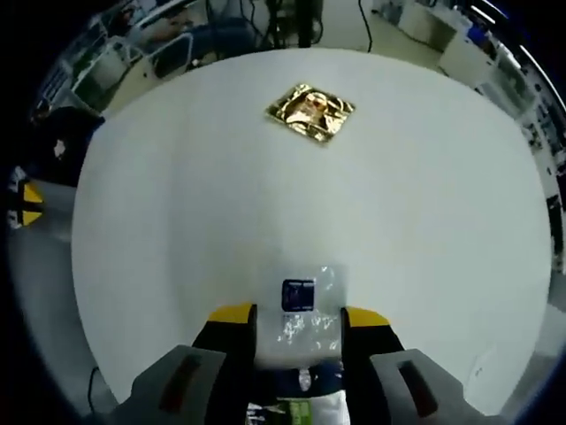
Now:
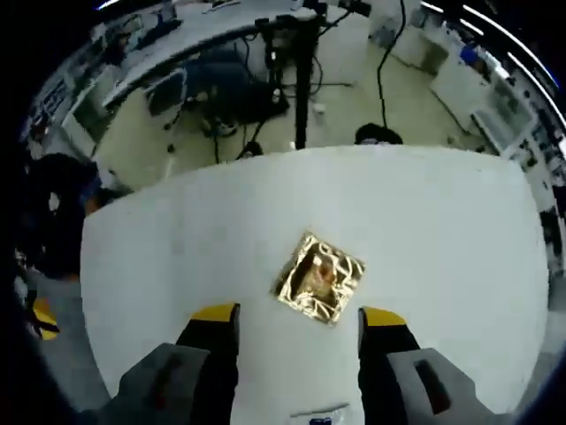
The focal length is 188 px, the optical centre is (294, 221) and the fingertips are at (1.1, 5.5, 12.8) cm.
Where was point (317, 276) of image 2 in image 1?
[310, 105]
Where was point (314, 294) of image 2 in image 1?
[307, 118]
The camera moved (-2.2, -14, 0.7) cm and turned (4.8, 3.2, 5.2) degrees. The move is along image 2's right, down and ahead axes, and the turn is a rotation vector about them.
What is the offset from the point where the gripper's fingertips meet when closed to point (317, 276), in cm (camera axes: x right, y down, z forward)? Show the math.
In image 1: (310, 105)
Lens distortion: too large to triangulate
Depth ≈ 15.1 cm
Right of the camera ≈ 1.8 cm
Down from the camera ≈ 4.6 cm
From the fingertips = (right, down, depth) − fingertips = (1.8, 4.6, 15.1) − (1.1, 5.5, 12.8) = (0.7, -0.9, 2.3) cm
Between the fingers? no
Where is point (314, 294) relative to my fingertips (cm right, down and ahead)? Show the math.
In image 1: (307, 118)
Lens distortion: too large to triangulate
Depth ≈ 14.7 cm
Right of the camera ≈ 1.6 cm
Down from the camera ≈ 6.0 cm
From the fingertips = (right, down, depth) − fingertips = (1.6, 6.0, 14.7) − (1.1, 5.5, 12.8) = (0.5, 0.5, 1.9) cm
Between the fingers? no
